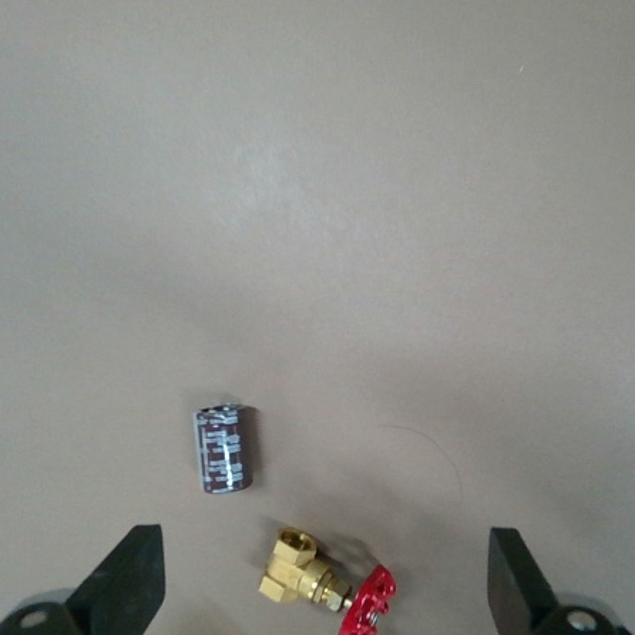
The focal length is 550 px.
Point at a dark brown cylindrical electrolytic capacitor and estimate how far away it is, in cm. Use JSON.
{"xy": [224, 466], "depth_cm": 30.7}
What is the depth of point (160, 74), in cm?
32.2
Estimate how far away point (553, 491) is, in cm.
31.2
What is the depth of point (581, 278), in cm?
30.2
